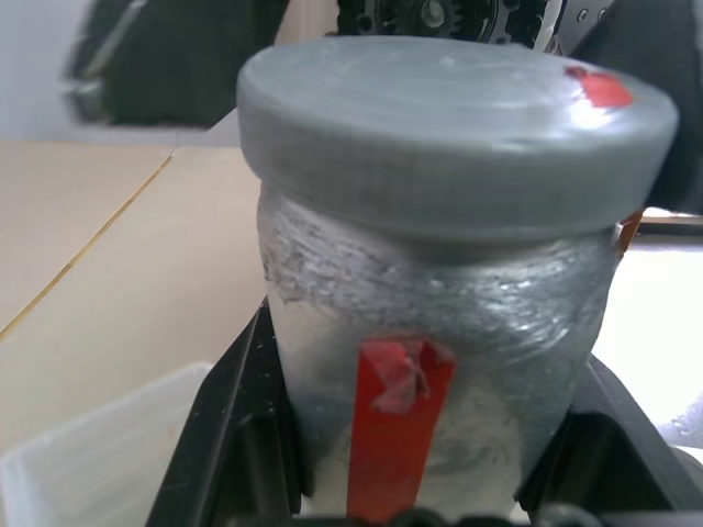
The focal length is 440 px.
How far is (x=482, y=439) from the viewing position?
58 millimetres

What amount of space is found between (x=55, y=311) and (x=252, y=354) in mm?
319

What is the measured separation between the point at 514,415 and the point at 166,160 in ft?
1.944

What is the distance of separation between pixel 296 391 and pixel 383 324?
0.017m

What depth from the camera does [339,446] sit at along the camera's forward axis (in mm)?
60

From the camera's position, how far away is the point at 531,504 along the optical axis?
0.068 meters

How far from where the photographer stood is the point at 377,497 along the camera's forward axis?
0.205ft

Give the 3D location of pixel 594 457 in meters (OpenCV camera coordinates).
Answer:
(0.034, 0.027, 0.061)

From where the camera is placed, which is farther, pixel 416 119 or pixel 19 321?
pixel 19 321

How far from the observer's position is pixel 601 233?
56 millimetres

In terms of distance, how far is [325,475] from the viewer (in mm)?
65

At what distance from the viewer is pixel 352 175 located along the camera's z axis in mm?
51

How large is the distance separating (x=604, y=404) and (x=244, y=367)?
5.3cm

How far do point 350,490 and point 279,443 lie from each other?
1.3 centimetres

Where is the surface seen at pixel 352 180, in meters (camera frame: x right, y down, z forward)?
(0.000, -0.010, 0.052)

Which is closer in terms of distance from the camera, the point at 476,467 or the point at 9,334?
the point at 476,467

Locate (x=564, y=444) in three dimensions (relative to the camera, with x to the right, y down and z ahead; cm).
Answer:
(3.1, 2.6, 6.3)

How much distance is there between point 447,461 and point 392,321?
2.2cm

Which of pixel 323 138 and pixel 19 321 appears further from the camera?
pixel 19 321

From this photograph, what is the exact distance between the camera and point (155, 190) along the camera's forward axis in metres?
0.488

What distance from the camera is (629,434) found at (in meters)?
0.058
